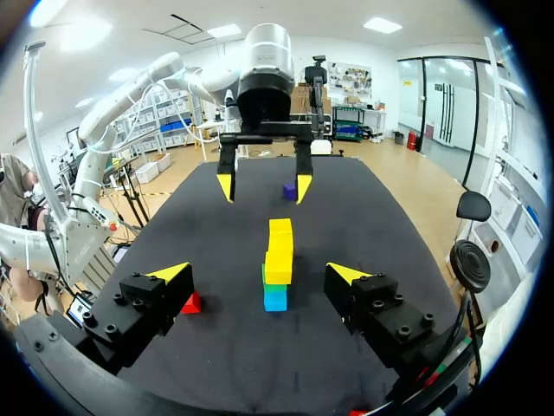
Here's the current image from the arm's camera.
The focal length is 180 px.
**Question:** Jaw opening for the yellow cube at (278,260)?
A: 1.7 cm
B: 3.0 cm
C: 5.1 cm
D: 8.7 cm
**Answer:** B

**Question:** Tell me the distance from the viewpoint to the yellow cube at (278,260).
A: 20.1 cm
B: 9.5 cm
**Answer:** A

**Question:** Which of these is closer to the viewer: the blue cube at (273,299) or the purple cube at (289,190)?
A: the blue cube
B: the purple cube
**Answer:** A

